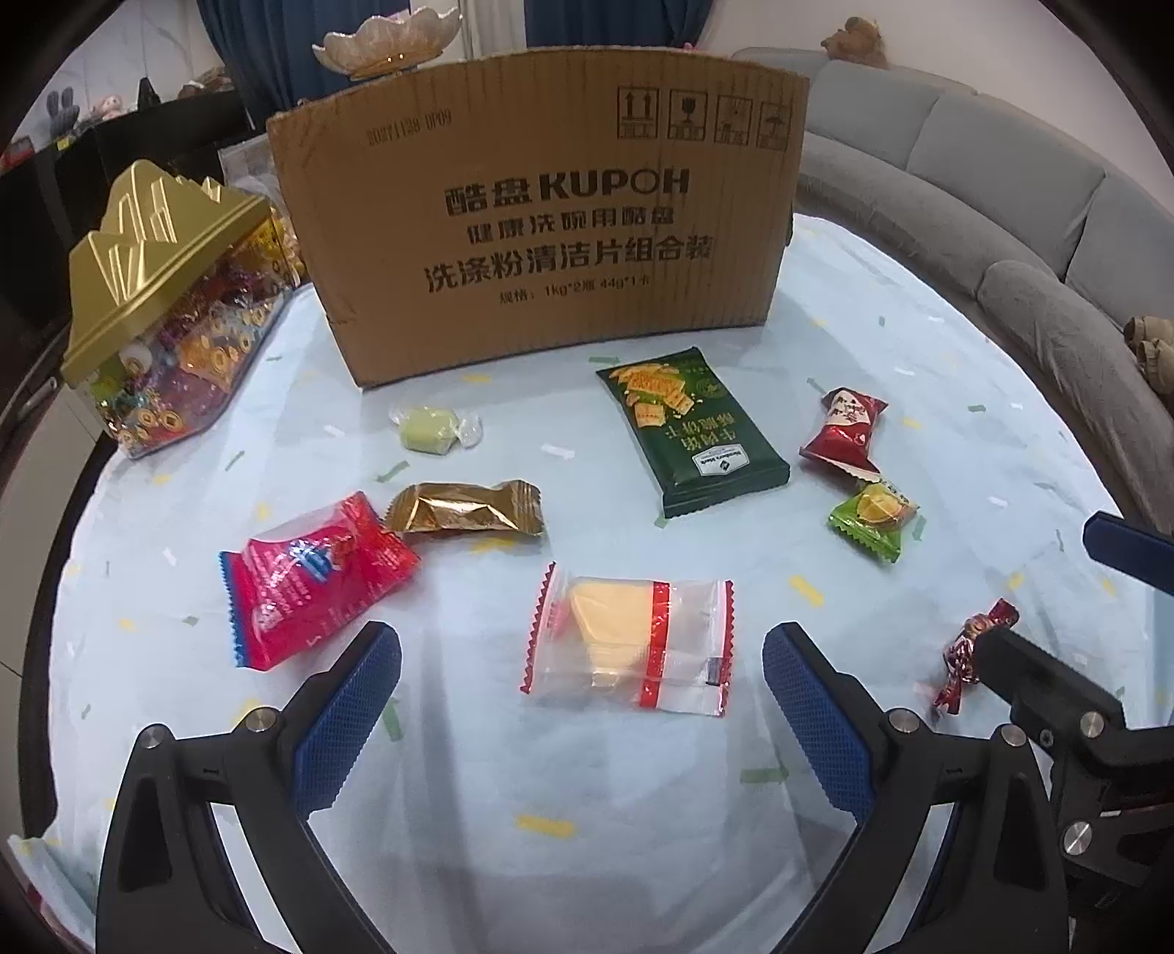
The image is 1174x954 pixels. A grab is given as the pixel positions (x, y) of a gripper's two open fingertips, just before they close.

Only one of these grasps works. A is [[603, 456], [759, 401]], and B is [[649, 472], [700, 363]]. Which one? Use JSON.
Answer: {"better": "A", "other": "too_narrow"}

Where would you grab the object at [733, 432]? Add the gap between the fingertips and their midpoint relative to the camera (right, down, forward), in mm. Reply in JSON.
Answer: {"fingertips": [[605, 431], [751, 401]], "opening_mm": 68, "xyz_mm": [42, -35, 184]}

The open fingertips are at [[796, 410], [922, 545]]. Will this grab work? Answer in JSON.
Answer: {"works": true}

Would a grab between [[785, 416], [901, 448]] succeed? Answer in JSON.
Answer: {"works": true}

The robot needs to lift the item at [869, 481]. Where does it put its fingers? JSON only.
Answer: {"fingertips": [[798, 410], [922, 539]]}

